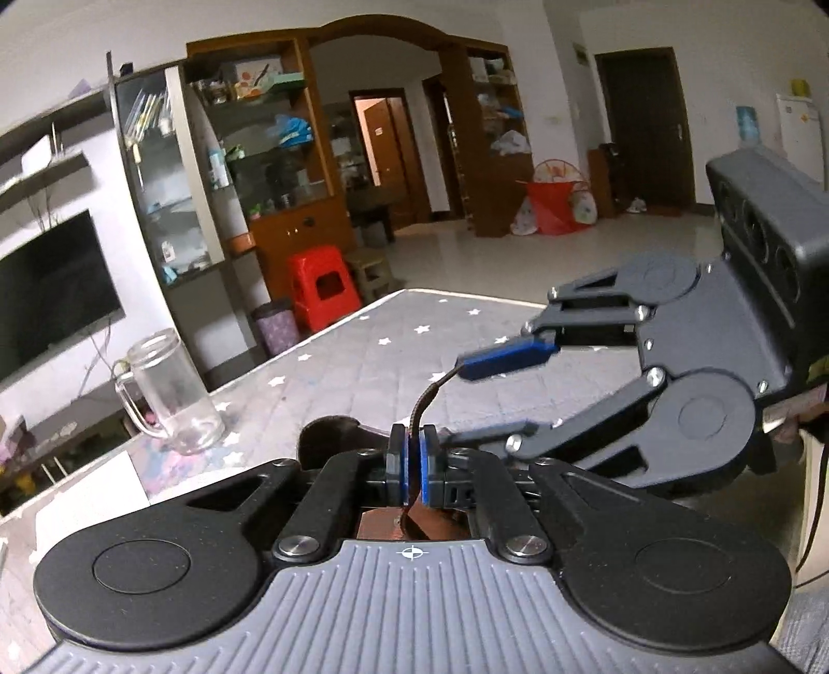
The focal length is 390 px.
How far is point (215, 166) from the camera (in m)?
1.74
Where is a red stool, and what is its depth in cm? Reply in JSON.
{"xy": [326, 296], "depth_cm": 222.2}
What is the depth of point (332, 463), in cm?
9.8
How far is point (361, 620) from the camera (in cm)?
4.3
